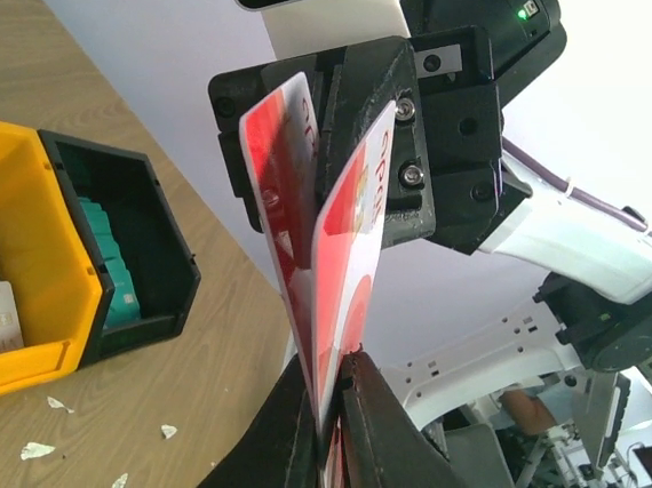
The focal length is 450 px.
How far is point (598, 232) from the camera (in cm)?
31.7
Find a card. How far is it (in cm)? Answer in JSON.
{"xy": [279, 127], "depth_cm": 7.4}
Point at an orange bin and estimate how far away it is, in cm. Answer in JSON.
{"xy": [40, 256], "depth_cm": 32.3}
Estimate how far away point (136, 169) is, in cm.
44.8
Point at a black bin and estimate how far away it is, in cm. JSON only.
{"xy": [117, 178], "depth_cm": 45.0}
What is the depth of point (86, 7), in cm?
62.1
